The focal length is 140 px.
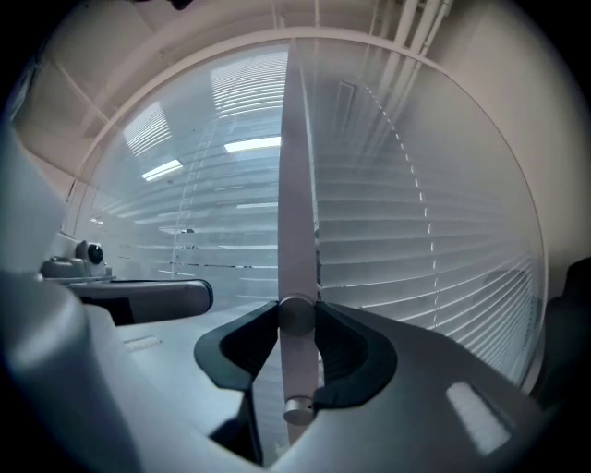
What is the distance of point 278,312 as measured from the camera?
96 mm

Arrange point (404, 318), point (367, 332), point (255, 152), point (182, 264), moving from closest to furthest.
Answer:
point (367, 332) → point (404, 318) → point (182, 264) → point (255, 152)

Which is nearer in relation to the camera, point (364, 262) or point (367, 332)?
point (367, 332)

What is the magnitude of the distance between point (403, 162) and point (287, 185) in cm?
19.0

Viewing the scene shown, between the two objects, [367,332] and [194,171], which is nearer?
[367,332]

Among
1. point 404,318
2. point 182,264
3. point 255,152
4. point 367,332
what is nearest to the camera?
point 367,332

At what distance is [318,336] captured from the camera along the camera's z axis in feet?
0.303

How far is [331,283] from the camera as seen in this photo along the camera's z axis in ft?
0.446

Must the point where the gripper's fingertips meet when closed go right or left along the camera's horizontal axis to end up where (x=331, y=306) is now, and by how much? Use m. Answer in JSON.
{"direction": "right", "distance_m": 0.032}

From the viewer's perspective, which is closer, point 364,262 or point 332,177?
point 364,262

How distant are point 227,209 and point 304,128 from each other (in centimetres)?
13.1

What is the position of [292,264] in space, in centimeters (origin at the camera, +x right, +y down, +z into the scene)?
(-0.3, 2.4, 10.7)

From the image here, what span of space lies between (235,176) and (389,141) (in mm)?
245

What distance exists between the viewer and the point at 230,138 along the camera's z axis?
19.8 cm

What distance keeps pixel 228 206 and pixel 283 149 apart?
100 millimetres

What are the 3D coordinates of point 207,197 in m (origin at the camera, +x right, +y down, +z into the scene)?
(-0.125, -0.052, 0.174)

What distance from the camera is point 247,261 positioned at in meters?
0.151

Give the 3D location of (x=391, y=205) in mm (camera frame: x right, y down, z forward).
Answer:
(120, -36, 153)

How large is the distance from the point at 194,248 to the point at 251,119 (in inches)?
9.36

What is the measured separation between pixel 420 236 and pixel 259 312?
0.653 feet

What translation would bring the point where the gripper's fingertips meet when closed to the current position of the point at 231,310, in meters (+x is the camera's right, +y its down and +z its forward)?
(-0.066, 0.034, 0.031)

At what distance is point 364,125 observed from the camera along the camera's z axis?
0.608ft

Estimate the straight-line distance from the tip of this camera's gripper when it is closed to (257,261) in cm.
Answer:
6.1

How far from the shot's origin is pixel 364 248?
142 millimetres

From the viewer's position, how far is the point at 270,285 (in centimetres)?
14.3

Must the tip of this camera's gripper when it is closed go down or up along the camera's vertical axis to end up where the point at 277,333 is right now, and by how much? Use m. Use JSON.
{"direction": "down", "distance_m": 0.027}

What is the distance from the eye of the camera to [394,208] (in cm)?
15.2
